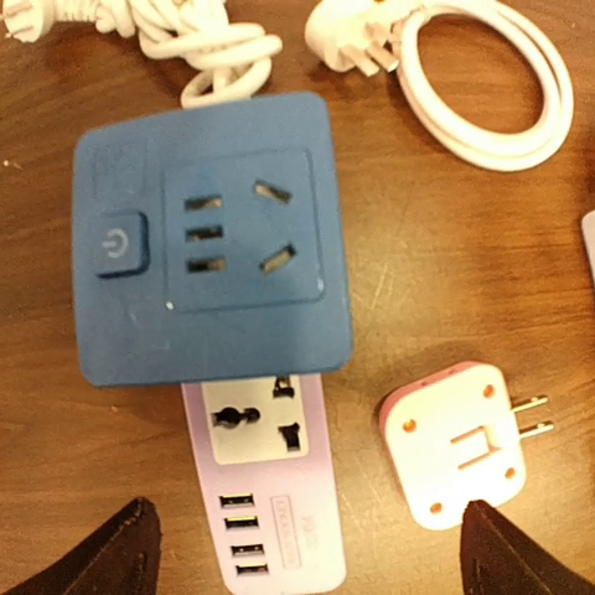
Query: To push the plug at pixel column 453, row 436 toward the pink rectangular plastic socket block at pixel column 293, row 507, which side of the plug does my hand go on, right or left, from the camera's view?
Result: Right.
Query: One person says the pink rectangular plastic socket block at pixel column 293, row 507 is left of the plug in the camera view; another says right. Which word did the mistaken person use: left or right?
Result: Right.
